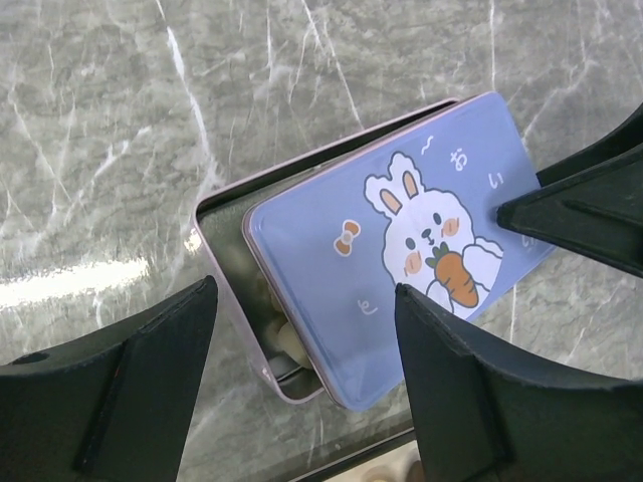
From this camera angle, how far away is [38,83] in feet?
0.700

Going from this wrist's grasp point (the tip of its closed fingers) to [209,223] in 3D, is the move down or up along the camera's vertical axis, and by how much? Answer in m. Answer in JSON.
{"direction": "up", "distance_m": 0.029}

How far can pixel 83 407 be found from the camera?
0.068 metres

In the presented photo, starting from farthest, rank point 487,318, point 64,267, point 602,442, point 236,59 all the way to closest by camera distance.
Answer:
point 487,318, point 236,59, point 64,267, point 602,442

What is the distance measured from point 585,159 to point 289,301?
8.57 inches

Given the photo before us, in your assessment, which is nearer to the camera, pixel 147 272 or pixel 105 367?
pixel 105 367

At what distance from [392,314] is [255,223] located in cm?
8.6

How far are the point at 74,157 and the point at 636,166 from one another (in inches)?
11.48

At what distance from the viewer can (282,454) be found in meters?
0.240

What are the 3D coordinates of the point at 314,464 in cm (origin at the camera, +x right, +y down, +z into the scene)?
(-0.3, 14.0, 24.7)

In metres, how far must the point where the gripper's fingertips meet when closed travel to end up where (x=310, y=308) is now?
0.040

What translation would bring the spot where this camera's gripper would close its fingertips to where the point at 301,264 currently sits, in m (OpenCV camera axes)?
(-0.003, -0.008, 0.037)

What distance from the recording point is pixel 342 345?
0.191 m

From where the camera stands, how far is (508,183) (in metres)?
0.247

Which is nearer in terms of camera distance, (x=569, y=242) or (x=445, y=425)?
(x=445, y=425)

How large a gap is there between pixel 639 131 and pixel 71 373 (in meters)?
0.308

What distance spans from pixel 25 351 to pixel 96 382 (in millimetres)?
171

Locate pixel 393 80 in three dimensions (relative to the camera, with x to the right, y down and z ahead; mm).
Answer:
(56, -124, 298)

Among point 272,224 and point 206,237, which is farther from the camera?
point 206,237

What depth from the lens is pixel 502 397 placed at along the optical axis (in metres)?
0.062

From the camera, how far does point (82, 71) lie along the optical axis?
0.222m

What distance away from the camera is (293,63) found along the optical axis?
0.270m

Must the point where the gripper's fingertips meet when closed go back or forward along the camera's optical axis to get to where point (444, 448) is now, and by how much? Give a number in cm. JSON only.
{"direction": "back", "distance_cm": 5.9}

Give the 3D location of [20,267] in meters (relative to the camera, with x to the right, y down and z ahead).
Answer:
(-0.156, 0.013, 0.202)

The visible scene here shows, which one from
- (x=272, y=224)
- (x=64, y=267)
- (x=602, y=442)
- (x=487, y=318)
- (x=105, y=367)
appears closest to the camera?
(x=602, y=442)

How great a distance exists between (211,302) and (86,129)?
14.6 cm

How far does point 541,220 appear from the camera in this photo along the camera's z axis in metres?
0.216
